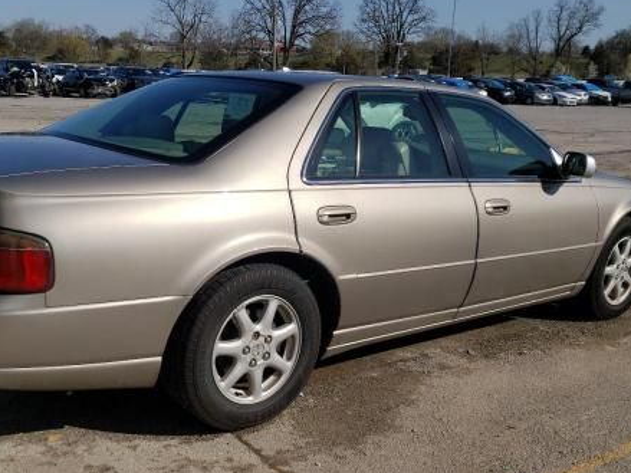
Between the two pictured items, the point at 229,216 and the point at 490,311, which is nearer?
the point at 229,216

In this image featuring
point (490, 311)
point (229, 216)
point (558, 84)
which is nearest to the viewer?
point (229, 216)

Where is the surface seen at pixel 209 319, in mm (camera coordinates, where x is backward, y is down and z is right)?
(-3007, 327, -418)

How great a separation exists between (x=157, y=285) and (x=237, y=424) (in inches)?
30.4

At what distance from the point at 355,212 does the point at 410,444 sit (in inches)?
40.8

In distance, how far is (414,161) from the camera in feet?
12.8

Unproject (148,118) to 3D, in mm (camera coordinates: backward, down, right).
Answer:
(-3714, -574, -812)

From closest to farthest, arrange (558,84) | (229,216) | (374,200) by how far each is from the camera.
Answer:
(229,216), (374,200), (558,84)

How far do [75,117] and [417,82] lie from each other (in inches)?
72.7

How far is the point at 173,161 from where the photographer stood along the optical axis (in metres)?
3.12

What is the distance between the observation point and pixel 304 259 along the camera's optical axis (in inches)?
131

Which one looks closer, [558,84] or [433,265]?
[433,265]

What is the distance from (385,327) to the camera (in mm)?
3803

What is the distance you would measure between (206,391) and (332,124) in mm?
1332

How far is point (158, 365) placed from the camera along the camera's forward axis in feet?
9.79

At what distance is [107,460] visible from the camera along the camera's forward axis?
2986mm

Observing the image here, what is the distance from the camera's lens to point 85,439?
314 cm

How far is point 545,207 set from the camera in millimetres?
4426

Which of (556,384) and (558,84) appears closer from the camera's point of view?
(556,384)

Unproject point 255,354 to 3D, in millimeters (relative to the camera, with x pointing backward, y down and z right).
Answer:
(-3232, 495, -254)

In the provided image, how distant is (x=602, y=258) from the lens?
4979 mm

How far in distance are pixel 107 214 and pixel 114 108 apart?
4.63 feet

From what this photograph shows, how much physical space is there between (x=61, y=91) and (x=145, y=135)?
39.3 metres
